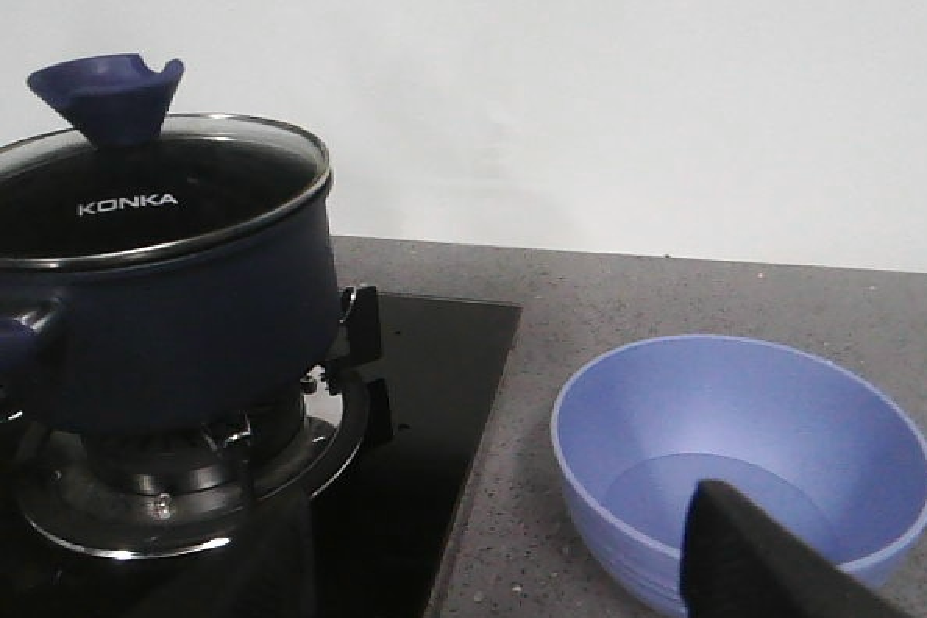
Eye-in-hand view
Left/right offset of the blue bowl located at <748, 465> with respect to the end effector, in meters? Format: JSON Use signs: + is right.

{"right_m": 0.124}

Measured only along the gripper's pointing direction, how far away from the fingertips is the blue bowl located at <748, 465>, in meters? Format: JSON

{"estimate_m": 0.235}

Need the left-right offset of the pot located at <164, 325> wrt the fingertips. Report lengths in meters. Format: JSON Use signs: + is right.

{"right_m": -0.130}

